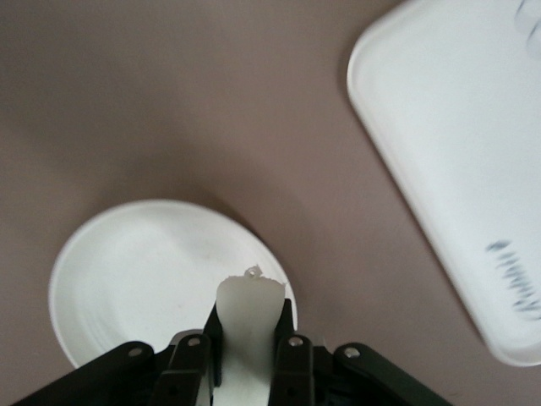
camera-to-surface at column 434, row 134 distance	229mm
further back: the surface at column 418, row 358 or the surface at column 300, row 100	the surface at column 418, row 358
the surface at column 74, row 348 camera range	269mm
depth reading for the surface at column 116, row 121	238mm
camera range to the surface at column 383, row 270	262mm
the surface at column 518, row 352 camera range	275mm
